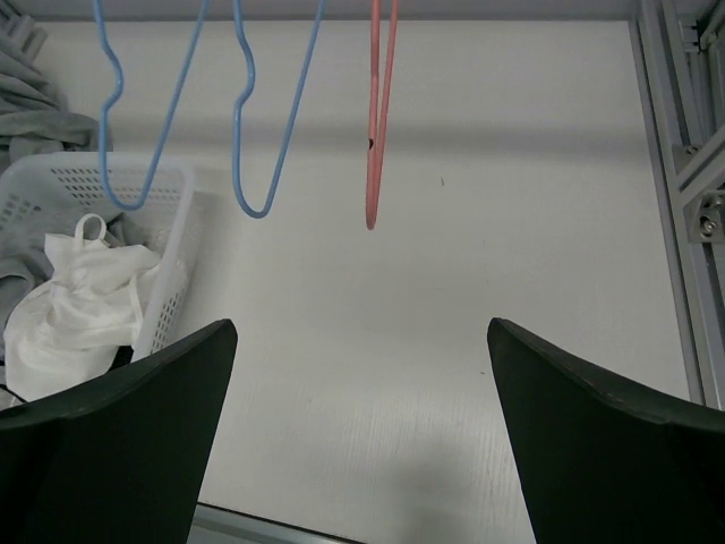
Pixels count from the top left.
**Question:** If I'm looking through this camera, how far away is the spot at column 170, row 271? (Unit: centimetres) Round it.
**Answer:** 45

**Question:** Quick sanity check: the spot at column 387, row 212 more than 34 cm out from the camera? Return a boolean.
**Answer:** True

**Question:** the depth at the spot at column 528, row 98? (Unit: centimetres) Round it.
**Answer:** 59

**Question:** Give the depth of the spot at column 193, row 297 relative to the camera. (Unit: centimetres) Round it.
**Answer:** 55

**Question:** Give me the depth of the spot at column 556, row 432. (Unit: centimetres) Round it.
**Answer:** 10

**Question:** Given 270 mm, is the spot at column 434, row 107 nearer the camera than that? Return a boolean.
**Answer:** False

